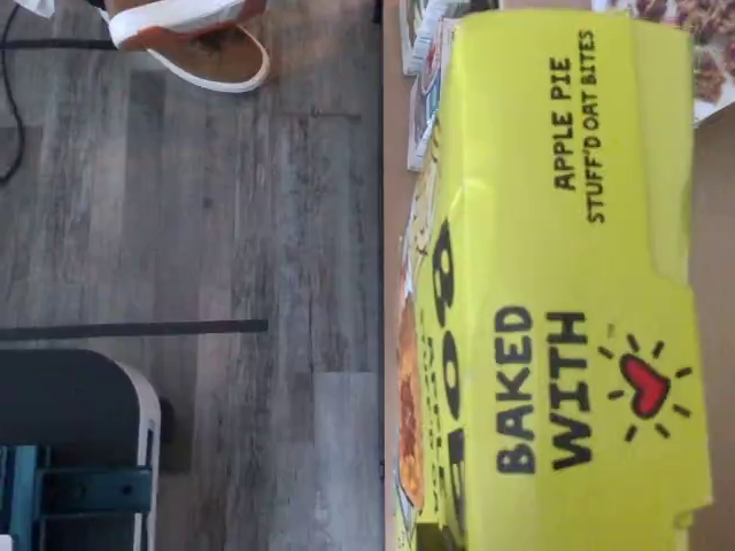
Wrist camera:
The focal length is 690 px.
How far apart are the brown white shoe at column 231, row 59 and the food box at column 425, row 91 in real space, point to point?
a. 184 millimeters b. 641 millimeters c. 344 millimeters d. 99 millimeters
c

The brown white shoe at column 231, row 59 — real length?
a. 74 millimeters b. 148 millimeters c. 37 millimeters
b

